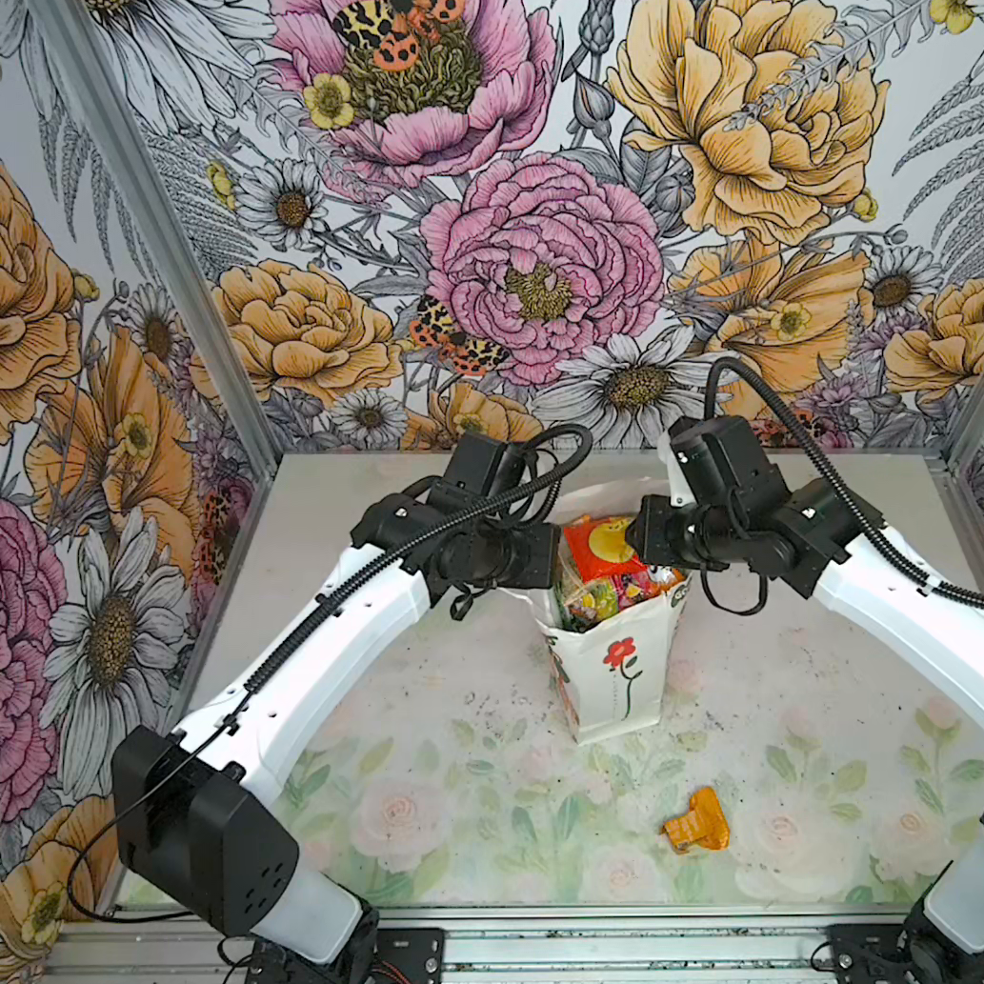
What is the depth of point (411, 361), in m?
1.117
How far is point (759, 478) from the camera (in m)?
0.582
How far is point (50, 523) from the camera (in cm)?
75.4
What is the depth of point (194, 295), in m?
0.990
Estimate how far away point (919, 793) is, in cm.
87.8
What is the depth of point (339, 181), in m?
0.910
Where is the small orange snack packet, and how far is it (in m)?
(704, 826), 0.838 m
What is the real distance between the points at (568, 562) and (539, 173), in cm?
49.2
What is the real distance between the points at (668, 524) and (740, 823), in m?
0.404
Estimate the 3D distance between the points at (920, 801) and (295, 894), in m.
0.710
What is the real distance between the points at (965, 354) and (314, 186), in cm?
97.5
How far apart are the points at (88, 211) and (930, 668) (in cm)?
96.5
